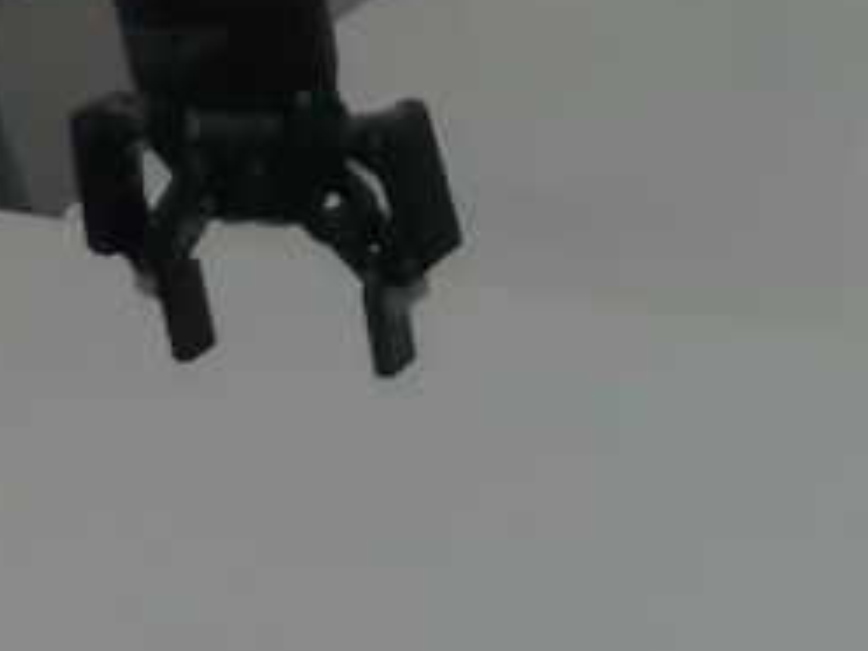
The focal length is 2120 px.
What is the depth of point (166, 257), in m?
0.823
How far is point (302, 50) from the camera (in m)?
0.763
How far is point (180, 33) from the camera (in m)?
0.745
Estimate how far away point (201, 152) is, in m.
0.786
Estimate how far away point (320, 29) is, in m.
0.771
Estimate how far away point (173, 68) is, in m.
0.751
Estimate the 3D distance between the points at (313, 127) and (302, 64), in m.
0.023
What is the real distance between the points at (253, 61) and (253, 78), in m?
0.006
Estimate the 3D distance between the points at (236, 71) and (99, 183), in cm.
10.2
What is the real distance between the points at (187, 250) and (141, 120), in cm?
5.7
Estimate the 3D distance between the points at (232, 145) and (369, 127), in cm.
6.1
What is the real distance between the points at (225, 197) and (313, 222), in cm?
4.2
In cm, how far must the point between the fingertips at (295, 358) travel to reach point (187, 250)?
6.1
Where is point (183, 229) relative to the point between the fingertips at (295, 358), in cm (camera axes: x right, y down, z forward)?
-3.8, -4.9, -2.3
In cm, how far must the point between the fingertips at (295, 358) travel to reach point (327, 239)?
7.0
